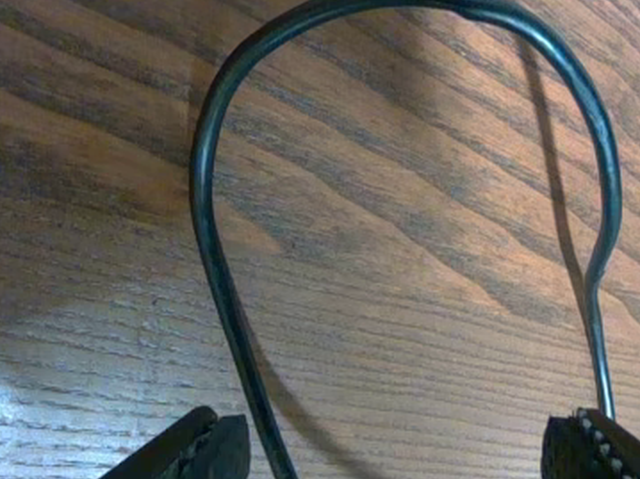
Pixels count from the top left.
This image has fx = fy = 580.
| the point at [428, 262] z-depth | 15.8 cm |
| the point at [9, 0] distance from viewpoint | 11.0 cm |
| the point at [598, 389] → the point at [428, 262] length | 9.7 cm |
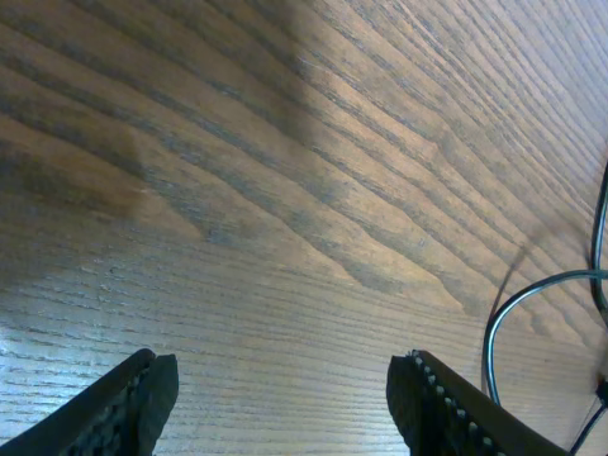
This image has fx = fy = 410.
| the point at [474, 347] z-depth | 24.9 cm |
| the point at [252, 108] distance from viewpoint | 13.6 cm |
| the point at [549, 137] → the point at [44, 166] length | 24.9 cm |
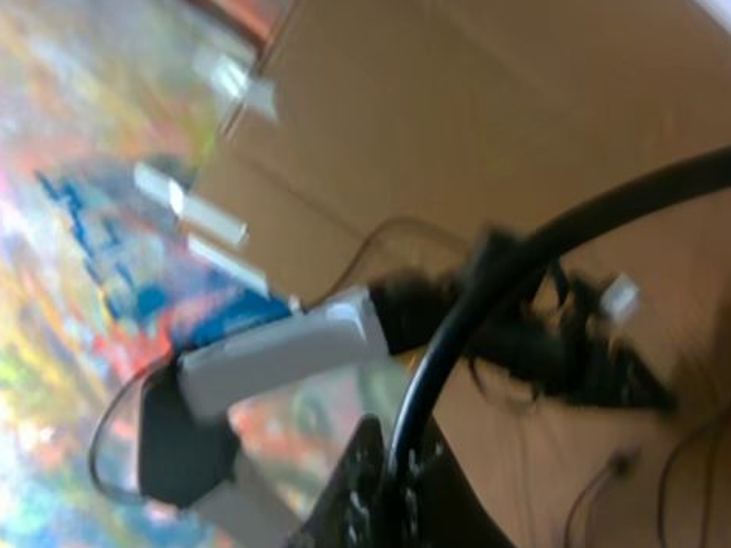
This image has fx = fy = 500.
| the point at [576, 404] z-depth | 44.3 cm |
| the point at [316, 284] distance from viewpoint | 100.5 cm |
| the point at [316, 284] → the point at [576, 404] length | 63.8 cm |
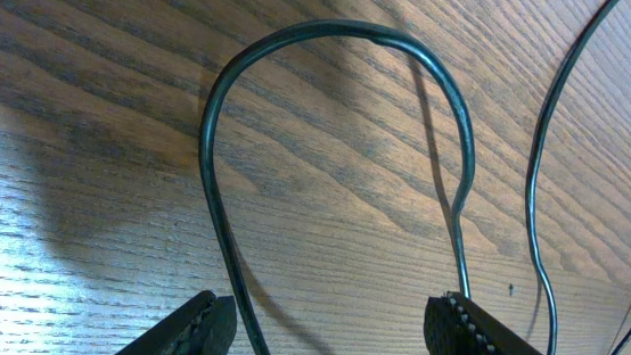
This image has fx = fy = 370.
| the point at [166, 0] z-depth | 11.3 cm |
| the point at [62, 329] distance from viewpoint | 11.8 cm |
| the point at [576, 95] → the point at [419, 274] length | 15.6 cm |
